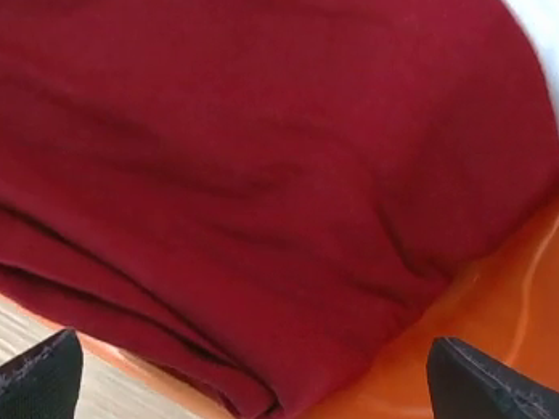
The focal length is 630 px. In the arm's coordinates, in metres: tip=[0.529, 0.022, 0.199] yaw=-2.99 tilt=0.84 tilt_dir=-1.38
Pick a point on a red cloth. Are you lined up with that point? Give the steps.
Red cloth: at (217, 119)
Going straight down, the gripper lands at: (266, 324)
Gap right in the image ≈ -0.022 m
Gap up in the image ≈ 0.074 m
Image right, in the arm's axes = (cos(yaw), sin(yaw)) = (cos(-2.99), sin(-2.99)) = (-0.989, -0.151)
Image up, in the arm's axes = (-sin(yaw), cos(yaw)) = (0.151, -0.989)
Move = gap right × image right + gap up × image up = -0.022 × (-0.989, -0.151) + 0.074 × (0.151, -0.989) = (0.033, -0.070) m
Target = tip + move = (0.529, 0.022) + (0.033, -0.070) = (0.562, -0.048) m
Distance to move = √(0.033² + (-0.070)²) = 0.077 m
Lined up (within 0.02 m)? 0.077 ≥ 0.02, so no
